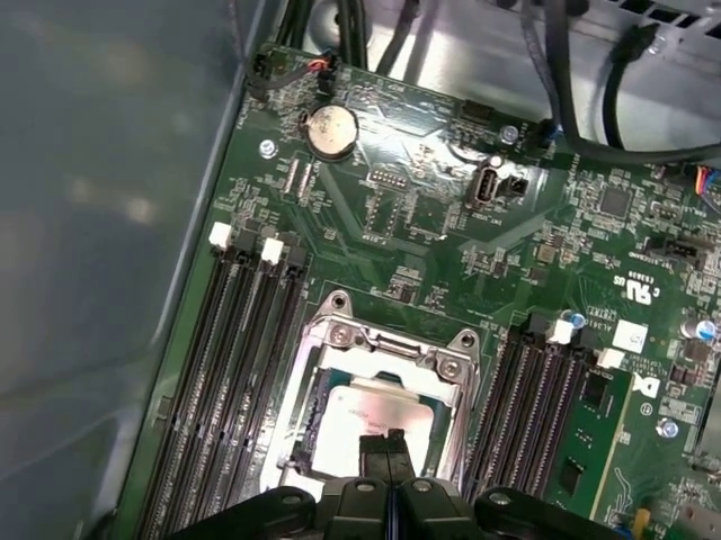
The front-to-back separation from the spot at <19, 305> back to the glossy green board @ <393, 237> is 90mm.
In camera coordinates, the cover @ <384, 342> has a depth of 180mm.
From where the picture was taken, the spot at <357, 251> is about 186mm away.
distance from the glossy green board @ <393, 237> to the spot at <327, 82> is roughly 67mm
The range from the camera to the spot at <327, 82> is 177mm.
